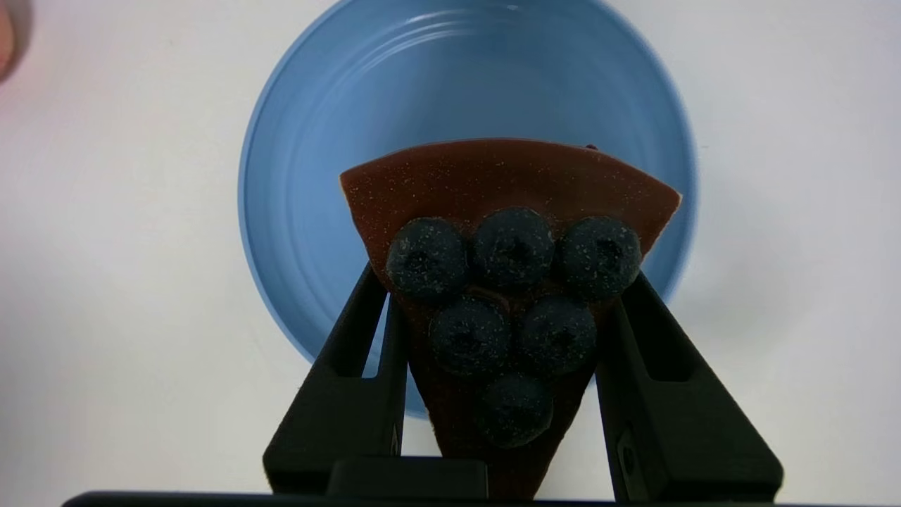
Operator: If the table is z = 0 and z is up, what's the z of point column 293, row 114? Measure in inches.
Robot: 0.7in
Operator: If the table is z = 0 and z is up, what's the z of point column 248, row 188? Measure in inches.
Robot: 1.0in
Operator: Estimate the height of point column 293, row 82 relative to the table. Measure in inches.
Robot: 0.9in
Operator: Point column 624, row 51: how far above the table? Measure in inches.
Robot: 0.8in
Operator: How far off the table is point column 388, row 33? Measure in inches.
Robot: 0.7in
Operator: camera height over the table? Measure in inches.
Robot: 9.0in
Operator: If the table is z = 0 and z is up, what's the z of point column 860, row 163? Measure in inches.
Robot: 0.0in
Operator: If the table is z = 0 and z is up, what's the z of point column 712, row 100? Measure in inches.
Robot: 0.0in
